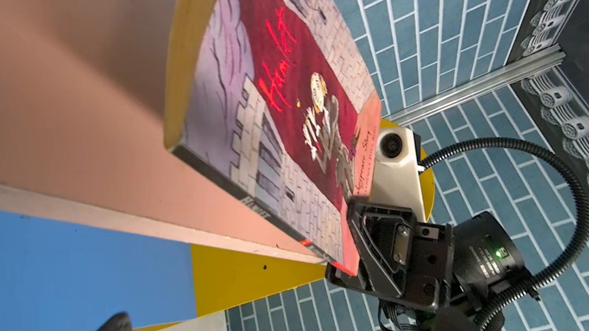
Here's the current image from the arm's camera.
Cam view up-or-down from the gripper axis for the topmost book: up
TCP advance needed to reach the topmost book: 6.6 cm
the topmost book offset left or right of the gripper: left: 0.5 cm
